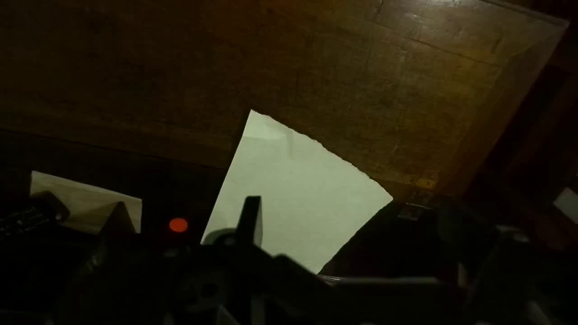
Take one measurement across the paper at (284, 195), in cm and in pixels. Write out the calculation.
True size ≈ 28.0 cm
Opposite edges: (227, 174), (362, 225)
Size in the image = √((362 − 227)² + (225 − 174)²) = 144 px
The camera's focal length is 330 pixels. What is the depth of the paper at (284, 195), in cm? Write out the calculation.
Distance from the camera = focal length × true size ÷ size in the image = 330 × 28.0 ÷ 144 = 64.2 cm
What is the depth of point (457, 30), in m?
0.45
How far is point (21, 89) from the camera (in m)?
0.47
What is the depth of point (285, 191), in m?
0.59
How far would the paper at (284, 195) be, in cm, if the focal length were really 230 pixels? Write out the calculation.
Distance from the camera = focal length × true size ÷ size in the image = 230 × 28.0 ÷ 144 = 44.7 cm
